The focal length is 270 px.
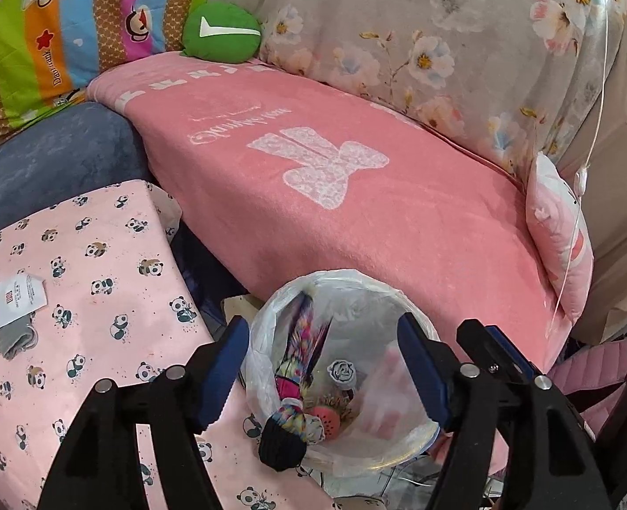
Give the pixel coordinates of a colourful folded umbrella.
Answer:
(296, 383)

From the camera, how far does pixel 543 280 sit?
1.689ft

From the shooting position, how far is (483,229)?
19.20 inches

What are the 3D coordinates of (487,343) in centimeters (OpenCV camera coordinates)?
(9.8, 5.1, 12.6)

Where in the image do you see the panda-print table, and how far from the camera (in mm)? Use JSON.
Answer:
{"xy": [91, 277], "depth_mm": 273}

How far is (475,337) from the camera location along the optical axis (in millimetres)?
133

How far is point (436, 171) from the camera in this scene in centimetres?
60.1

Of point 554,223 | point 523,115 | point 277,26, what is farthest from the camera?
point 277,26

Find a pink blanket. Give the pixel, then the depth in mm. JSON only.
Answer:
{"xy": [365, 188], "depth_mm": 471}

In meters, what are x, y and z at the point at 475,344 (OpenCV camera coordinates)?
(0.093, 0.053, 0.131)

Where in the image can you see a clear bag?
(352,299)

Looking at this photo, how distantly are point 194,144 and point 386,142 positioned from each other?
0.453 metres

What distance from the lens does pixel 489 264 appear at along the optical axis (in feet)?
1.398

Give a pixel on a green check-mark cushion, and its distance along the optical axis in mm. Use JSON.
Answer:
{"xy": [222, 32], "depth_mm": 790}

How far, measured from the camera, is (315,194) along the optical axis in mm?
419

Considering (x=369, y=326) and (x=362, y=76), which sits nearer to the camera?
(x=369, y=326)

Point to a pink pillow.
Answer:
(559, 232)

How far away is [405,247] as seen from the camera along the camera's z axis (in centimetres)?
40.2

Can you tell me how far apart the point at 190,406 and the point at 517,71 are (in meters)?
0.977

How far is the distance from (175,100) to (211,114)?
145mm

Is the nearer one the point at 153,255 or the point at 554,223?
the point at 153,255

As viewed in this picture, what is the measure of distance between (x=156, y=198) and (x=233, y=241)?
190mm

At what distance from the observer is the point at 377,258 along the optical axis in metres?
0.372
